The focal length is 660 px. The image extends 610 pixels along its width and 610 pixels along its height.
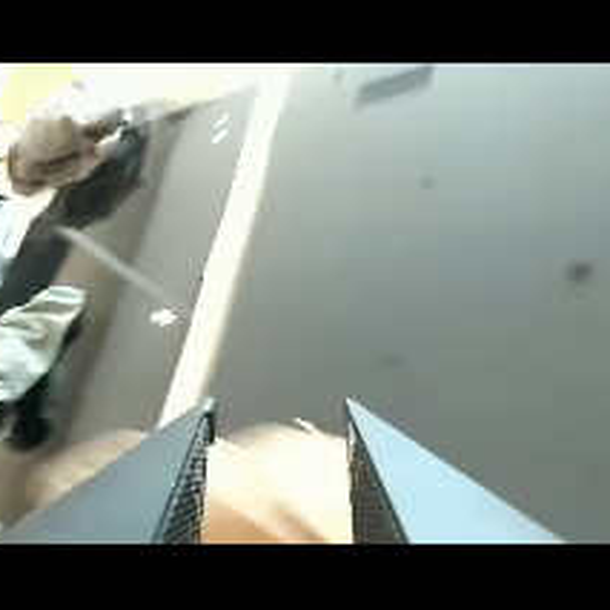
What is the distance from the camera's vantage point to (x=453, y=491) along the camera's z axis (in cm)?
11.7

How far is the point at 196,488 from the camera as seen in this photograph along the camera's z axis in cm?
14.3

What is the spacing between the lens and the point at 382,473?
0.126m

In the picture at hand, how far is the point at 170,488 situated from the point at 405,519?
0.042 metres

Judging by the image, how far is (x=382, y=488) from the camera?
0.125 metres

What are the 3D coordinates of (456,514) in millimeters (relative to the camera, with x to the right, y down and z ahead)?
(25, 34, 107)

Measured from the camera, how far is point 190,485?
13.5 cm

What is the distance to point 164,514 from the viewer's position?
11.3cm

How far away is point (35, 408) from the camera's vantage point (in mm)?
867

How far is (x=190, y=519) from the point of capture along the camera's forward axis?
138 millimetres

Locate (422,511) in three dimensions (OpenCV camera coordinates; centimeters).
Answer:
(1.9, 3.4, 10.9)

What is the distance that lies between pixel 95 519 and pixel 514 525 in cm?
6.6

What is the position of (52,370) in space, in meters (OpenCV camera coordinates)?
(-0.349, 0.091, 0.887)

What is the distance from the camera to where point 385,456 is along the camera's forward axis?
13.1 cm
